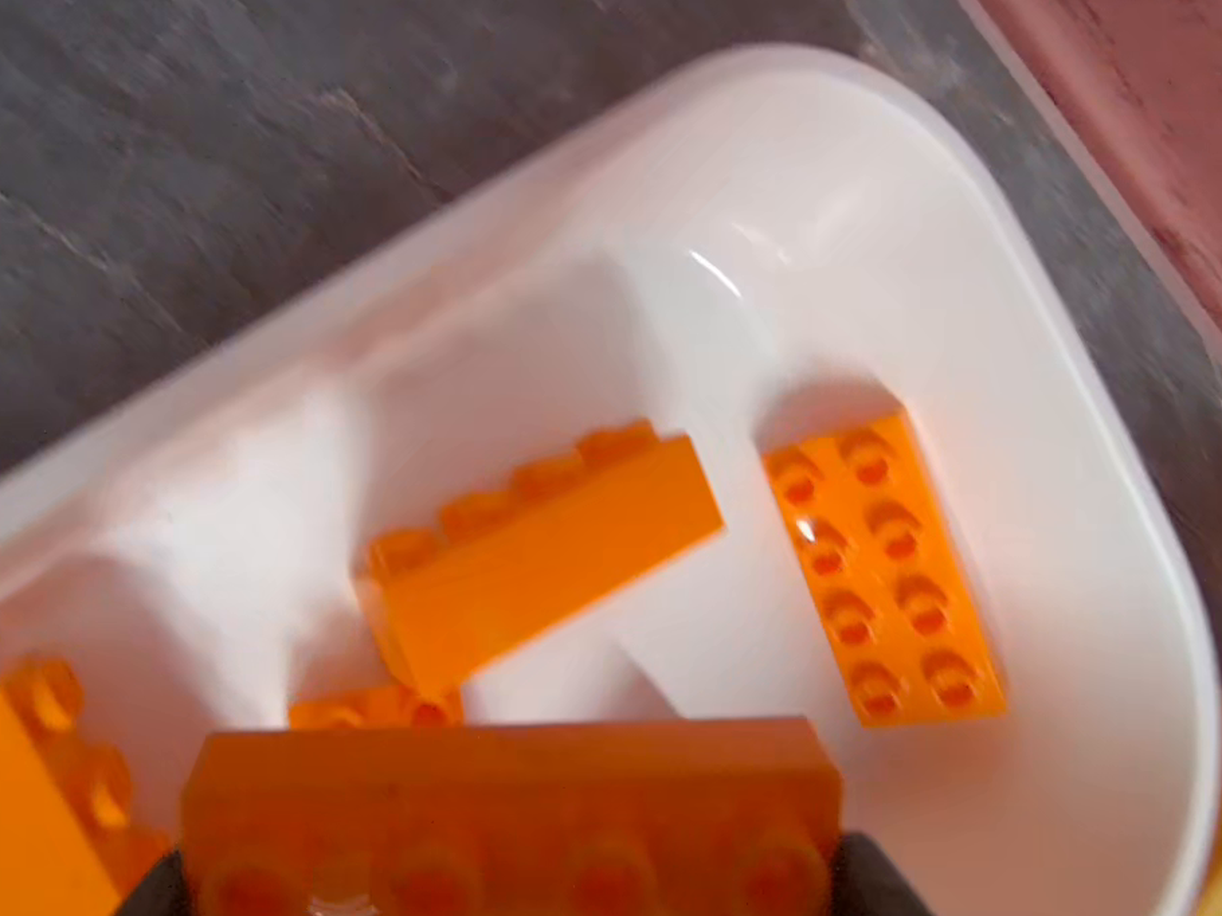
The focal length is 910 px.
For someone standing behind the camera and facing the same way, is the orange lego at pixel (x=467, y=588) to their right or left of the studs-up orange brick at pixel (x=870, y=537)? -> Left.
Pulling a string tight with the studs-up orange brick at pixel (x=870, y=537) as the anchor and the orange lego at pixel (x=467, y=588) as the far end, which way does it stretch in the image, right or left? -> Left.
